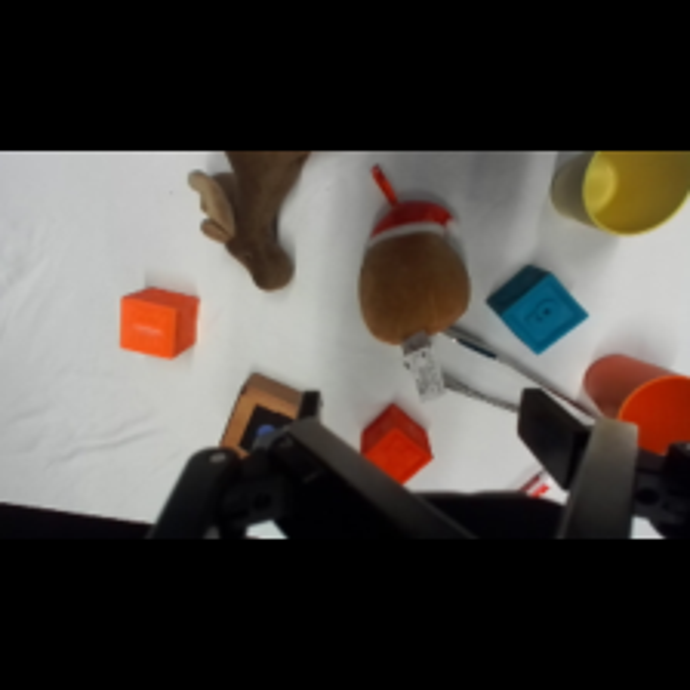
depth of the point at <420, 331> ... 12.8 in.
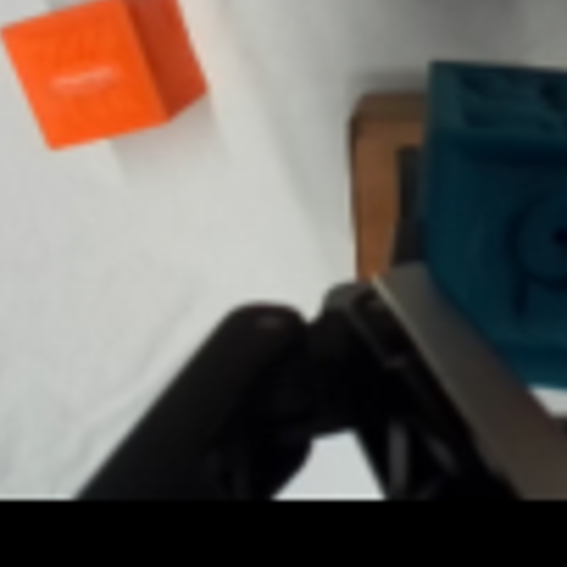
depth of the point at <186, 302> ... 15.1 in.
